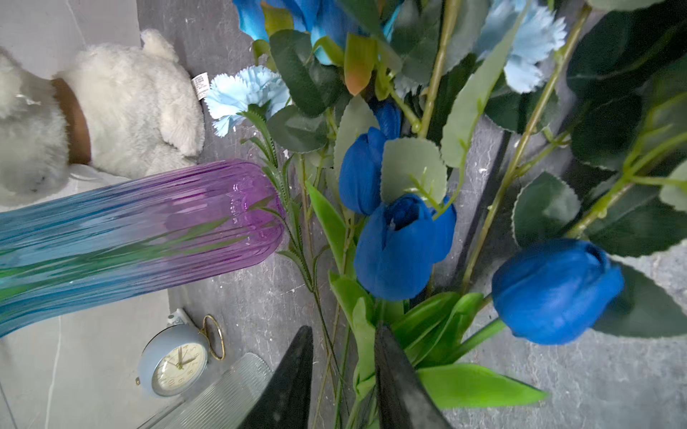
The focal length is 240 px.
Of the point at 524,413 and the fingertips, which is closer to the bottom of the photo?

the point at 524,413

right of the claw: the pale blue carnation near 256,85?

no

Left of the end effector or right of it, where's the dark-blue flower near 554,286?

right

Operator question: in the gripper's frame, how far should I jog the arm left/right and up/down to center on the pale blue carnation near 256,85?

left by 6.6 centimetres, then up by 8.2 centimetres

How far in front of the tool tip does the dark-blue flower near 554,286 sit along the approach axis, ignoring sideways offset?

0.7 centimetres

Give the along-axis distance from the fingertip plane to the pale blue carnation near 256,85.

13.9 centimetres

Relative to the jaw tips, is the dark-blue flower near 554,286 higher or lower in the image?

higher

